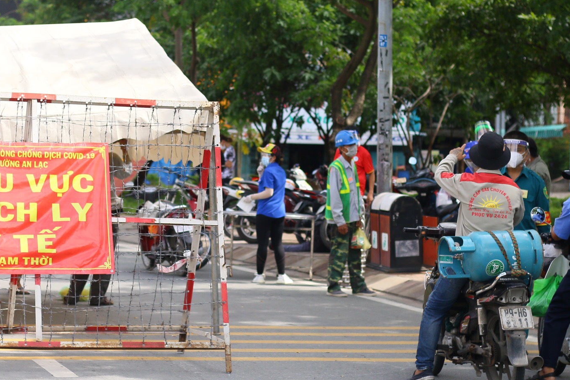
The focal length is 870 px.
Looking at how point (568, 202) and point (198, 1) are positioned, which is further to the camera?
point (198, 1)

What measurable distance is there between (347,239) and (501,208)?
447 cm

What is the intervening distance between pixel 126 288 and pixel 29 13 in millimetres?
31188

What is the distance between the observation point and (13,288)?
23.9 feet

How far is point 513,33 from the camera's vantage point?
59.6 ft

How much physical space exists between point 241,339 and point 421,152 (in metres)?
27.7

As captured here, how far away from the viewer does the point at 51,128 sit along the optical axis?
777 cm

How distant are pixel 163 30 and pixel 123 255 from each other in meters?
12.9

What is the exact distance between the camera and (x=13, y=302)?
7.30 meters

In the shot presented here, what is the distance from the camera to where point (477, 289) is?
19.2 feet

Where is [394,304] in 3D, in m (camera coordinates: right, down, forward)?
(1.27, 1.33, 10.12)

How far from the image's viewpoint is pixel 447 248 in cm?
593

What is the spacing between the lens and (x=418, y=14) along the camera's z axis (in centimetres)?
2061

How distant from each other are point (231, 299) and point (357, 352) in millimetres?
2984

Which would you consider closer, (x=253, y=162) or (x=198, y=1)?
(x=198, y=1)

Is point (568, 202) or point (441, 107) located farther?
point (441, 107)

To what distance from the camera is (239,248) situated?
14.9 metres

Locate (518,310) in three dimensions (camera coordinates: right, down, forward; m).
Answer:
(1.51, 0.78, 5.68)

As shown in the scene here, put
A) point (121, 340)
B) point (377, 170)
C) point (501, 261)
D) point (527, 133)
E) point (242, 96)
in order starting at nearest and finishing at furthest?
1. point (501, 261)
2. point (121, 340)
3. point (377, 170)
4. point (242, 96)
5. point (527, 133)

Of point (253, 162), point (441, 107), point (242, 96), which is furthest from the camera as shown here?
point (253, 162)

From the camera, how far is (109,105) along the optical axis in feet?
21.2

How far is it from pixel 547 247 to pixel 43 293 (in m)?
5.84

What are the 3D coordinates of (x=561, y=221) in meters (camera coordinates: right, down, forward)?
(1.94, 0.22, 6.17)
